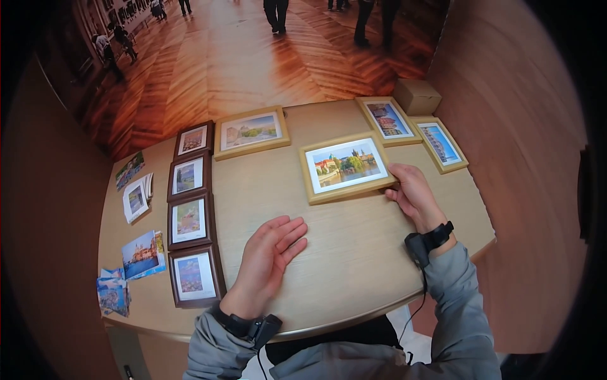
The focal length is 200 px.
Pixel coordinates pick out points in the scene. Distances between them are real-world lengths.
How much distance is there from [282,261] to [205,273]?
0.15m

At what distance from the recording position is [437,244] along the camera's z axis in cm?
28.6

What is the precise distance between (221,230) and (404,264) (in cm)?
38.4

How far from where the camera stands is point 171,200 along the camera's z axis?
39.8cm

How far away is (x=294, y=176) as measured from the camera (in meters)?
0.43

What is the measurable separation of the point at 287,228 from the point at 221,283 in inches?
6.59

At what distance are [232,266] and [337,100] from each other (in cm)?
53.7

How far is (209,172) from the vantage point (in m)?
0.44

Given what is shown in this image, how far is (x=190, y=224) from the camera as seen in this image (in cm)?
37.4

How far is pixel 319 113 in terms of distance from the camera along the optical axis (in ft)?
1.75

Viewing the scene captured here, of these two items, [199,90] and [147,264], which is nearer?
[147,264]

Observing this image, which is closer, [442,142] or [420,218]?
[420,218]

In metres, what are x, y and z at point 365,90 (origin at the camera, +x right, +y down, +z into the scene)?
(0.218, -0.326, 0.526)

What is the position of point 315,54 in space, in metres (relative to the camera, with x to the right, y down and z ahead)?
(0.047, -0.346, 0.392)

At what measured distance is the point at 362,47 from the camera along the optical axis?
383mm

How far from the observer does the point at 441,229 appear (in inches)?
11.17

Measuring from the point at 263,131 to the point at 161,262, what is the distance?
1.371ft

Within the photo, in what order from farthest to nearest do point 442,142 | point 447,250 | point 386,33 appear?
point 442,142 > point 386,33 > point 447,250

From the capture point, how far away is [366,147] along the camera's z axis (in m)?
0.42

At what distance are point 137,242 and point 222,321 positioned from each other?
32.8cm

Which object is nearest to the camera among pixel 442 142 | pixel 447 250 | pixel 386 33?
pixel 447 250

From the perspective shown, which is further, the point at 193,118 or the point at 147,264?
the point at 193,118

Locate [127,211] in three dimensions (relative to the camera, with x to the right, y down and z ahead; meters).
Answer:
(-0.464, 0.047, 0.387)
